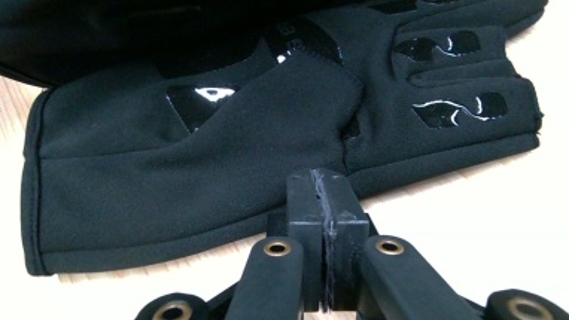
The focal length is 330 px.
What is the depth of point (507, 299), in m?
0.055
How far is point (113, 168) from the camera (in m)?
0.114
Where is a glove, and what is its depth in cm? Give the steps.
Location: (374, 91)
Endpoints: (23, 195), (510, 63)
Size in pixels = sqrt((510 - 23)^2 + (195 - 63)^2) = 505 px
True size: about 19.7 cm
Distance from the camera = focal length * true size / size in pixels = 330 * 19.7 / 505 = 12.9 cm
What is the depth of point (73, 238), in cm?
10.2
